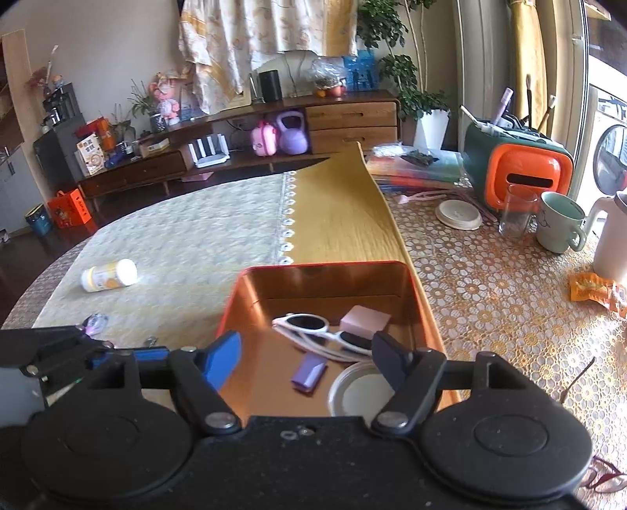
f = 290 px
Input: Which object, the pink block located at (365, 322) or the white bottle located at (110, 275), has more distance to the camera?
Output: the white bottle
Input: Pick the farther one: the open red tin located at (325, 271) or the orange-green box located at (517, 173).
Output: the orange-green box
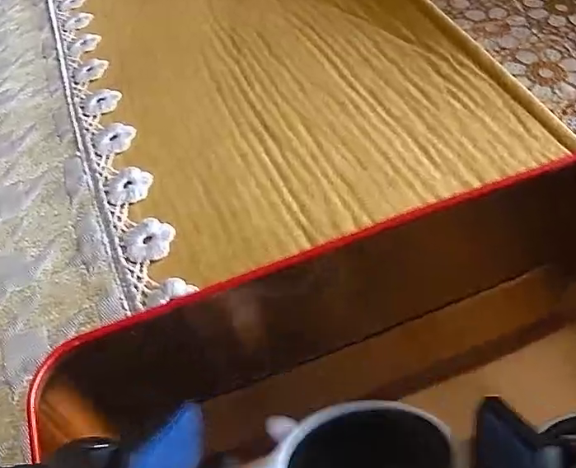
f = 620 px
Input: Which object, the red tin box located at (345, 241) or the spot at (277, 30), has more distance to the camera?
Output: the spot at (277, 30)
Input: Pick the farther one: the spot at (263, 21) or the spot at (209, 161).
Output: the spot at (263, 21)
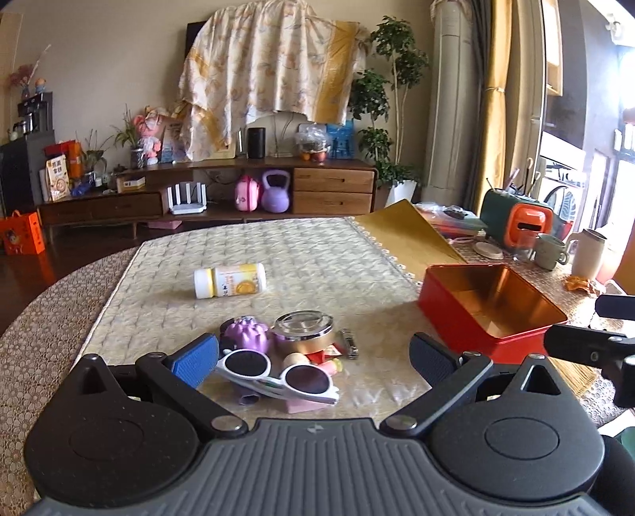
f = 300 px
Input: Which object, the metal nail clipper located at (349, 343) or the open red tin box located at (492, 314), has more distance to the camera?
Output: the open red tin box
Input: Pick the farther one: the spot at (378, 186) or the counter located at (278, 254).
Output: the spot at (378, 186)
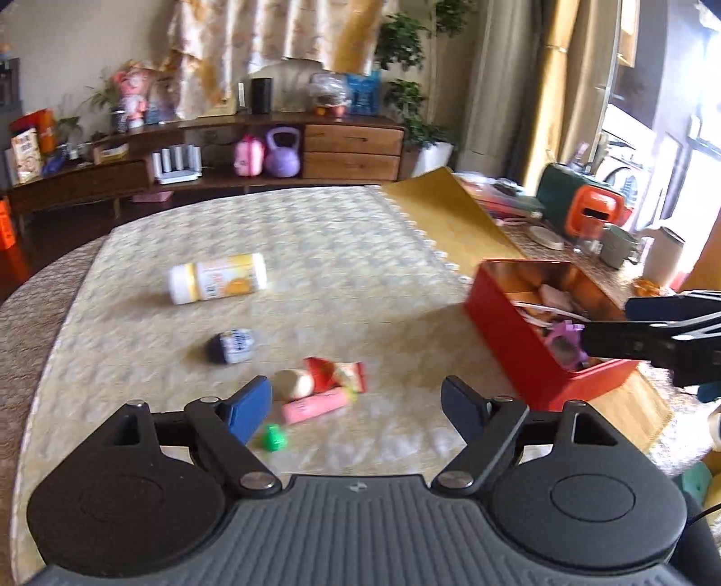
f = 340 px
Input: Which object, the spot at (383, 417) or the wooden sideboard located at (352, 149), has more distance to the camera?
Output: the wooden sideboard located at (352, 149)
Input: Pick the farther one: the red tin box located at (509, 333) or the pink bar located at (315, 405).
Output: the red tin box
